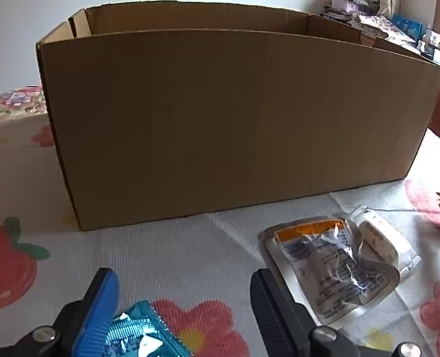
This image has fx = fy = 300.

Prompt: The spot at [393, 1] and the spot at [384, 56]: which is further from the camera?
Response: The spot at [393, 1].

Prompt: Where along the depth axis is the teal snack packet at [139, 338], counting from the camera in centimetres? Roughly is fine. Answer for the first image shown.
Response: 12 cm.

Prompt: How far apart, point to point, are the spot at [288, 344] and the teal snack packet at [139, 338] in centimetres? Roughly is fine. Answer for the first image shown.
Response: 8 cm.

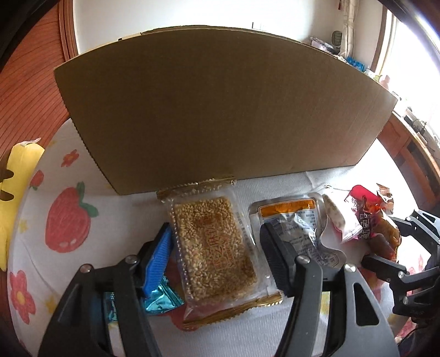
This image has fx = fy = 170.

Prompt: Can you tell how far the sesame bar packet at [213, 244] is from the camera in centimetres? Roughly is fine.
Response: 10 cm.

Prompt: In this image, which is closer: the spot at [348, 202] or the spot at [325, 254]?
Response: The spot at [325, 254].

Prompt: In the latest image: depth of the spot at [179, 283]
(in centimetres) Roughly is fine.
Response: 10 cm.

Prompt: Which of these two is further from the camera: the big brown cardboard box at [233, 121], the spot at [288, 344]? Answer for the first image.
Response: The big brown cardboard box at [233, 121].

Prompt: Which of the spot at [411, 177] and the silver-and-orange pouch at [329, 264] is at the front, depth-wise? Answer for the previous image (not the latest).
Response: The silver-and-orange pouch at [329, 264].

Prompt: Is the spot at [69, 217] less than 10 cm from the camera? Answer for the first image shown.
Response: No.

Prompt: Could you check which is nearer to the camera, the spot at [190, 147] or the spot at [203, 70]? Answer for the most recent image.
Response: The spot at [203, 70].

